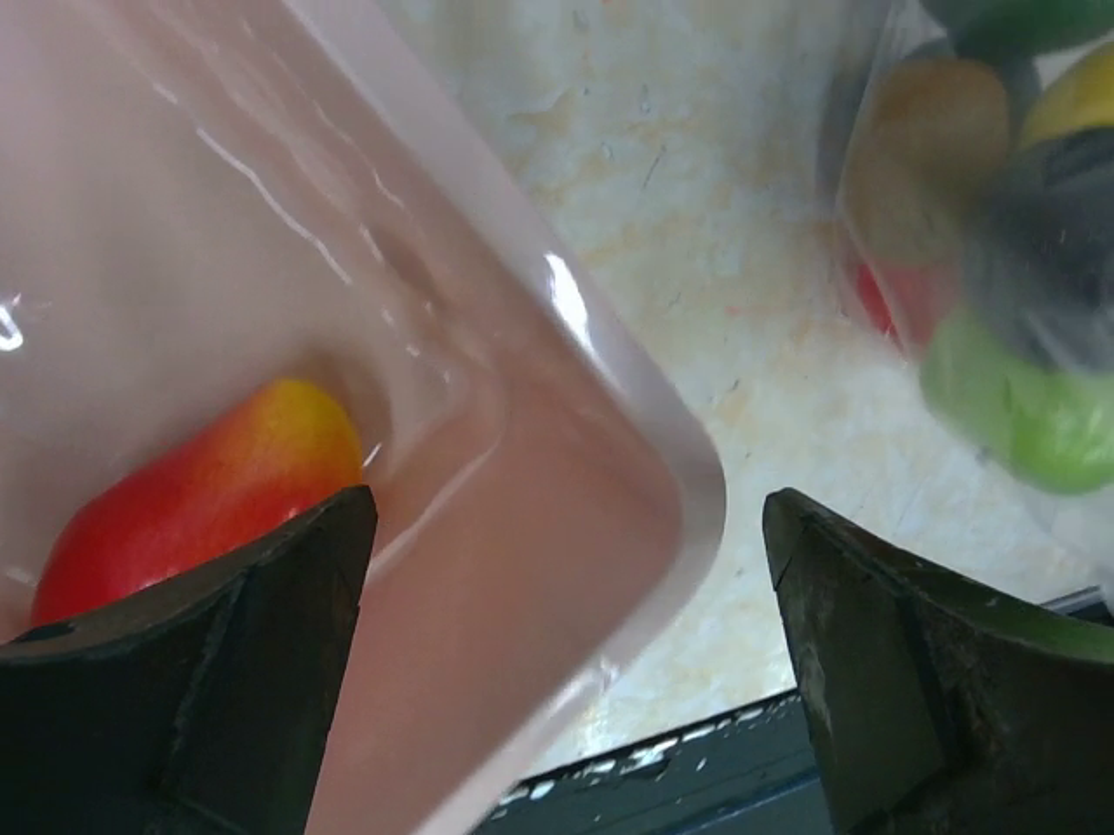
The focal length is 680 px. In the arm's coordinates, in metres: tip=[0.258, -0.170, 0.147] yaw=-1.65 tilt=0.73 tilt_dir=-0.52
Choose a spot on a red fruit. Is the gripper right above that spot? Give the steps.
Red fruit: at (281, 453)
Where the gripper would land: (455, 400)
Gap right in the picture ~ -0.063 m
Gap up in the picture ~ -0.003 m
Picture right, in the arm's axes = (cos(yaw), sin(yaw)) = (cos(-1.65), sin(-1.65)) = (-0.079, -0.997)
Picture up, in the arm's axes = (-sin(yaw), cos(yaw)) = (0.997, -0.079)
Move = gap right * picture right + gap up * picture up = -0.063 * (-0.079, -0.997) + (-0.003) * (0.997, -0.079) = (0.002, 0.063) m
Target = tip + move = (0.258, -0.170) + (0.002, 0.063) = (0.260, -0.107) m
Length of the move = sqrt(0.002**2 + 0.063**2) = 0.063 m
Lined up (within 0.02 m)? 0.063 >= 0.02, so no
